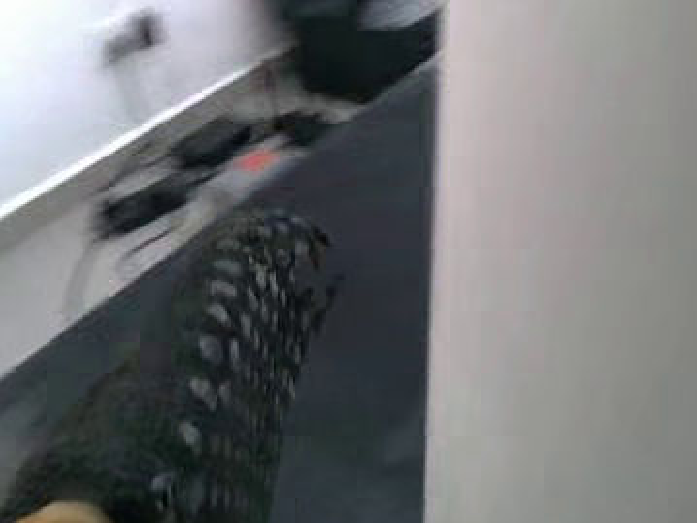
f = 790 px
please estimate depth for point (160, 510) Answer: 6.7 centimeters.
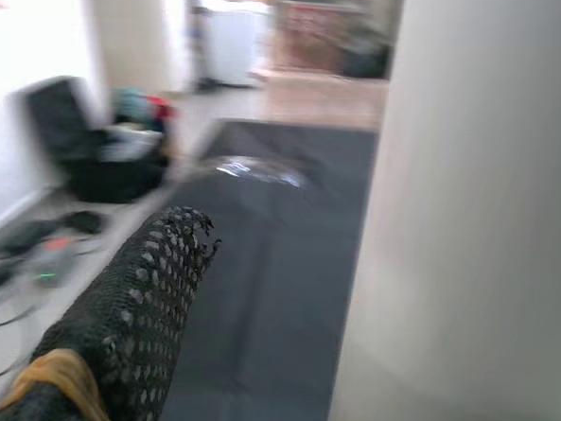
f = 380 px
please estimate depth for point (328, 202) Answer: 41.5 centimeters.
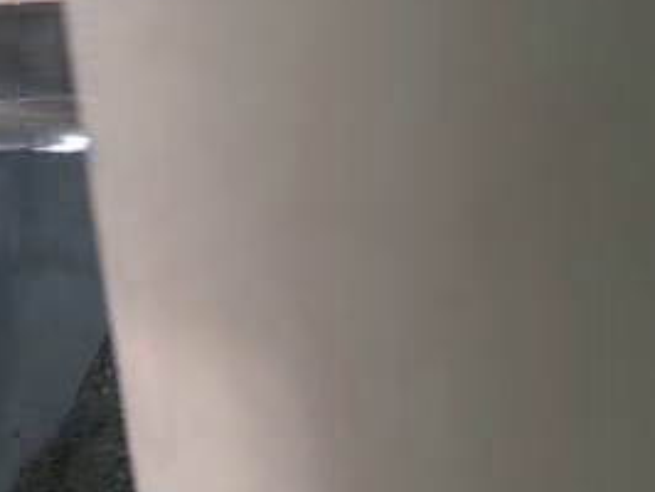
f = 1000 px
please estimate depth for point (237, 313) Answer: 5.1 centimeters.
